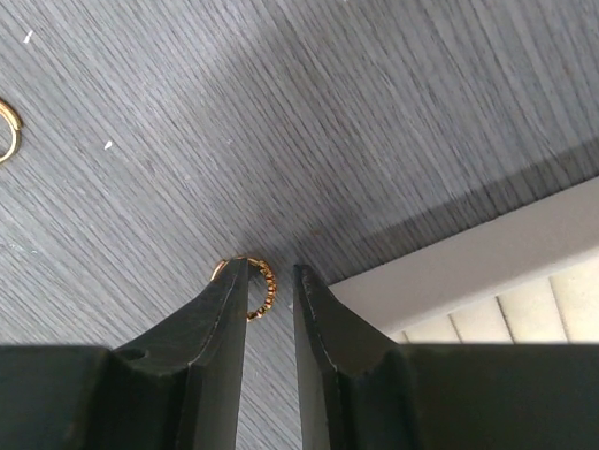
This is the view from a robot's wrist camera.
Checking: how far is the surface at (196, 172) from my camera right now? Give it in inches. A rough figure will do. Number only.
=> 5
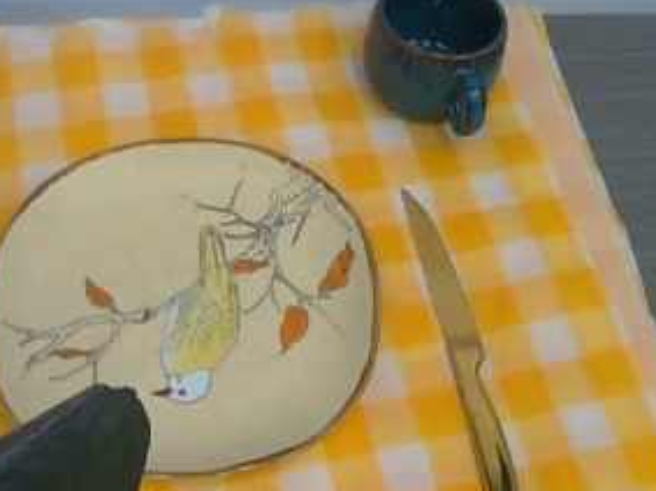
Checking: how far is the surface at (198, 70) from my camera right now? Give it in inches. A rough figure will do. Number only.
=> 23
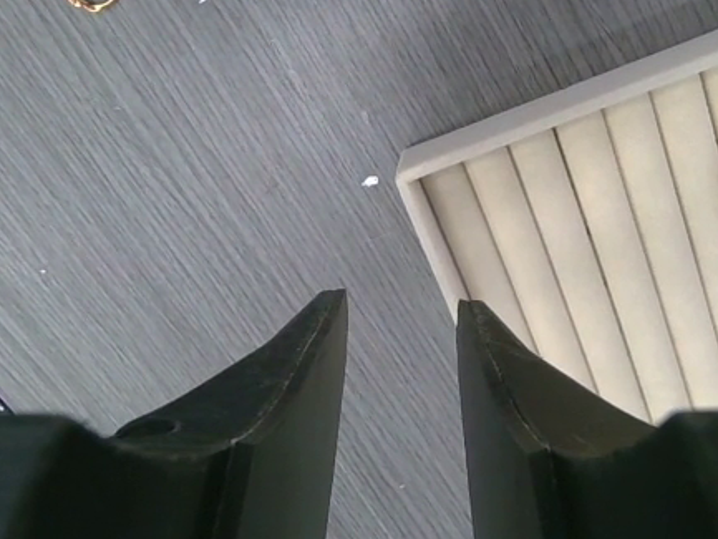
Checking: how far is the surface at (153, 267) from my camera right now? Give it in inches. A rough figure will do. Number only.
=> 10
